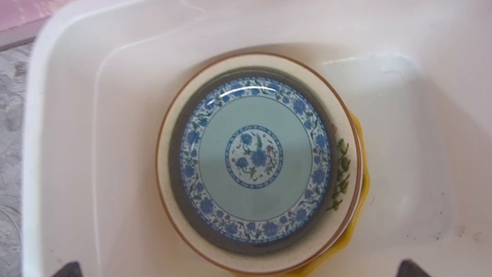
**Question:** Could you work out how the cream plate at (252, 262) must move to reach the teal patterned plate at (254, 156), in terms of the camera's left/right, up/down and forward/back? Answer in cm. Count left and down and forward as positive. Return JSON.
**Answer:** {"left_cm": -0.4, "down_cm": -7.7, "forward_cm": 3.1}

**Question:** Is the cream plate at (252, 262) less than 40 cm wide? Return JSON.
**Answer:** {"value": true}

